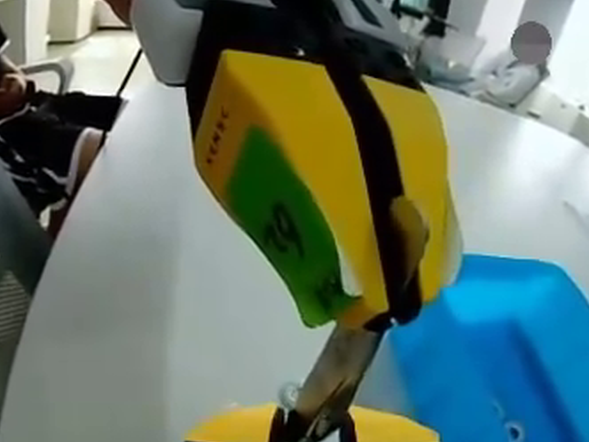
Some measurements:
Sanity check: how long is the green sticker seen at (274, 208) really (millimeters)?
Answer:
Around 30 mm, longest side.
